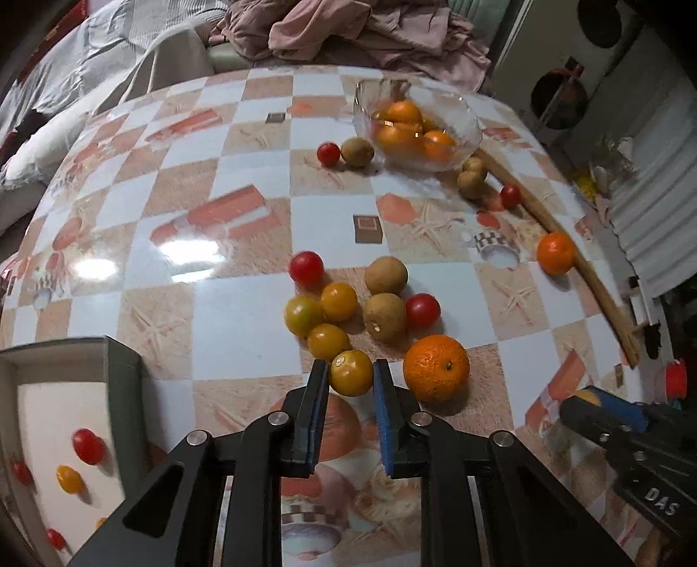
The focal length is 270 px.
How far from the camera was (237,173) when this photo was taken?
19.5cm

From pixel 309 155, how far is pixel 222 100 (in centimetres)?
18.1

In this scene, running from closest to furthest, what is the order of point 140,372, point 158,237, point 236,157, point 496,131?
point 140,372 → point 158,237 → point 236,157 → point 496,131

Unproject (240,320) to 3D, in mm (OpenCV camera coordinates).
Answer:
(-66, 14, 151)

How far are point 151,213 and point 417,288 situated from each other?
22.0cm

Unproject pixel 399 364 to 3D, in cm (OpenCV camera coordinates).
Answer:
(2.8, 4.0, 15.4)

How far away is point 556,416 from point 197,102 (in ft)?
1.689

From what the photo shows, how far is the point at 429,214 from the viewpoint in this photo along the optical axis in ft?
0.668

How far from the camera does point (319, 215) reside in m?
0.188

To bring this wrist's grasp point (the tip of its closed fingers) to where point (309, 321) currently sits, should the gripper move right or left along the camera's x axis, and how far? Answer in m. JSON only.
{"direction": "left", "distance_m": 0.022}

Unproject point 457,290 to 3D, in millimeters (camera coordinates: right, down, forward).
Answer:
(75, -5, 180)

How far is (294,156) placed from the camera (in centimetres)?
21.1

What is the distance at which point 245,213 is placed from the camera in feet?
0.592

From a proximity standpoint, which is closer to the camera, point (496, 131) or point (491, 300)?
point (491, 300)

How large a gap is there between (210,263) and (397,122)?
0.214 m

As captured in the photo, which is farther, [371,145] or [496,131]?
[496,131]

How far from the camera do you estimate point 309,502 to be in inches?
4.55

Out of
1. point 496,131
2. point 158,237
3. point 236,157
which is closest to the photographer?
point 158,237

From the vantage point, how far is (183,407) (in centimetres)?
12.5

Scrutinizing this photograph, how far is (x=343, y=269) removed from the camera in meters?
0.173

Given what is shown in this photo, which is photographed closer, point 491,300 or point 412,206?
point 491,300

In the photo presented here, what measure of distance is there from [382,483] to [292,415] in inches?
3.38

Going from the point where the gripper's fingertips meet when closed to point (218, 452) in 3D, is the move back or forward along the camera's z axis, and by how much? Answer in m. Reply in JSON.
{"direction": "back", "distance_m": 0.065}

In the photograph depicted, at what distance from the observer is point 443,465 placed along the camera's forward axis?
0.058 meters

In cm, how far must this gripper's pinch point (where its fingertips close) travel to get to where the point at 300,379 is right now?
3.3

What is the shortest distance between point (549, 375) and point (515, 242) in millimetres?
122

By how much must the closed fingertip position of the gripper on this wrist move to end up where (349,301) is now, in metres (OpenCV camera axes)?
(-0.001, -0.033, 0.017)
